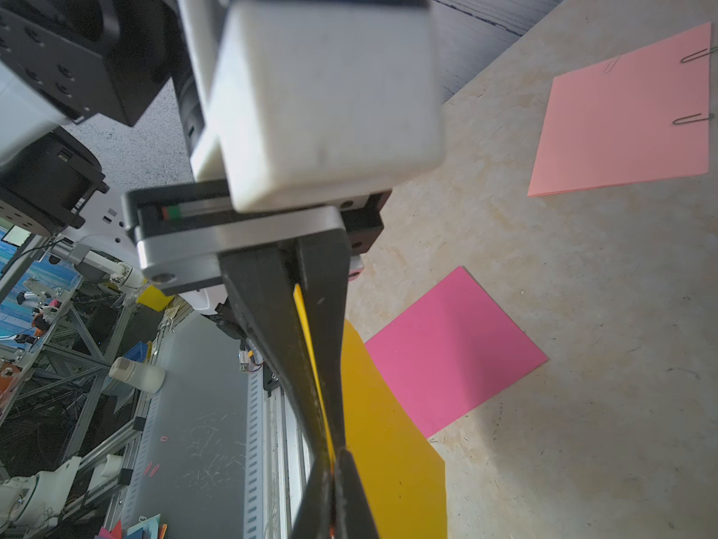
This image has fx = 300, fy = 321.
### In terms of distance from the camera, by what margin does the spot at pixel (649, 504) exceed the spot at pixel (106, 97) (cm)? Number only.
8.8

### Depth-wise, the spot at pixel (194, 457) or the spot at pixel (595, 135): which comes first?
spot at pixel (595, 135)

### What's the depth to the spot at pixel (667, 430) (cm)? Number only.
23.7

### What is the distance between the camera and the spot at pixel (173, 445) (cm)? Number only.
56.6

### Measure the straight-line distance from the spot at pixel (173, 445) to the spot at pixel (595, 135). I need it in cm. Number only.
83.3

### the depth at the spot at pixel (495, 37) (cm)? Number only.
59.2

### Find the real distance, not the image one, between the spot at pixel (495, 37) and the spot at pixel (106, 97). I need it in cm. Number only.
66.2

### I'd like to know the distance between the spot at pixel (667, 430) and the spot at pixel (649, 504). I need it in cm. Number only.
5.1

